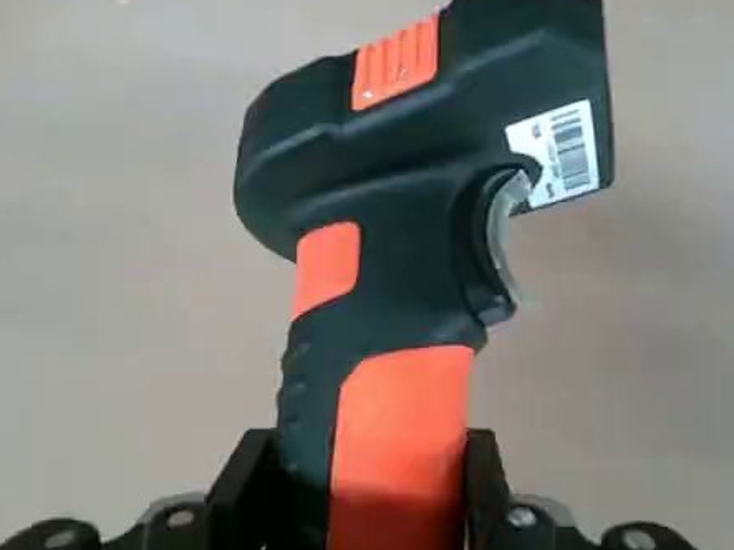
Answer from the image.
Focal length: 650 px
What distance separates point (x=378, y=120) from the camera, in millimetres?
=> It's about 127mm away.
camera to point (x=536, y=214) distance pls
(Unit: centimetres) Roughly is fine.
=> 43cm from the camera.
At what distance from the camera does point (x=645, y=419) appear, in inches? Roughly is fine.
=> 18in, roughly.
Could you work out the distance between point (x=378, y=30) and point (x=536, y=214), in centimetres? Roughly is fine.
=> 16cm or so.
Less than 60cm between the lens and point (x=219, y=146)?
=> yep
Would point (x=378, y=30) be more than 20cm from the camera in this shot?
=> yep
